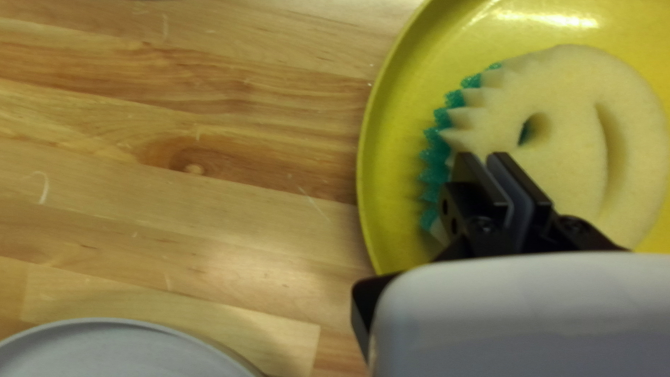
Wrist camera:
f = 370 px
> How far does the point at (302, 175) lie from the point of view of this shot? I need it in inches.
The depth of the point at (302, 175) is 8.2 inches.
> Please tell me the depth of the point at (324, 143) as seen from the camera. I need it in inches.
The camera sees the point at (324, 143) at a depth of 8.2 inches.
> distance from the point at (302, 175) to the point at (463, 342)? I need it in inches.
The actual distance between the point at (302, 175) and the point at (463, 342) is close to 6.0 inches.
